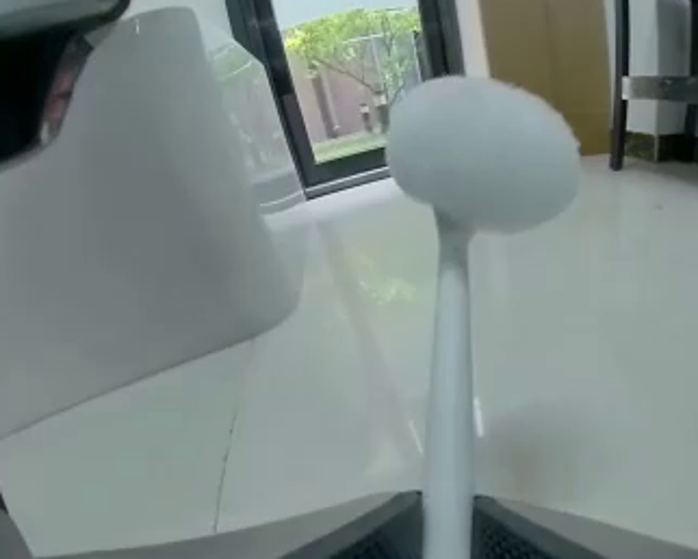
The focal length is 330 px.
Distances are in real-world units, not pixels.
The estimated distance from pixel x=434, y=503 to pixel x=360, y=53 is 1854 millimeters.
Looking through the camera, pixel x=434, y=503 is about 91 millimeters away.
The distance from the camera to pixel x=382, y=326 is 540 millimeters.
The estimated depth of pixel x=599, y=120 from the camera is 1203 millimeters.
